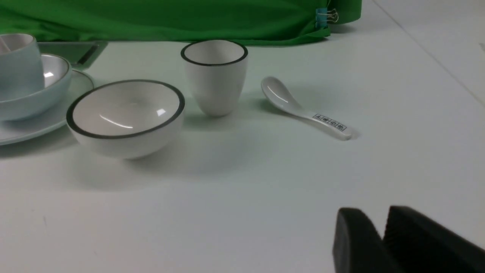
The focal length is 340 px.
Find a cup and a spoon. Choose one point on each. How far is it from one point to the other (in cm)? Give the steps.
Cup: at (214, 58), depth ≈ 42.7 cm
Spoon: at (280, 98), depth ≈ 43.1 cm
Difference in the image plane ≈ 9.6 cm
Depth difference = 43.1 - 42.7 = 0.4 cm
Straight-line distance = sqrt(difference in the image plane^2 + depth difference^2) = sqrt(9.6^2 + 0.4^2) = 9.6 cm
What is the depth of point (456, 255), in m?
0.085
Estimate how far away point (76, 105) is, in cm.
34.8
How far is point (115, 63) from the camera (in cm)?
55.5
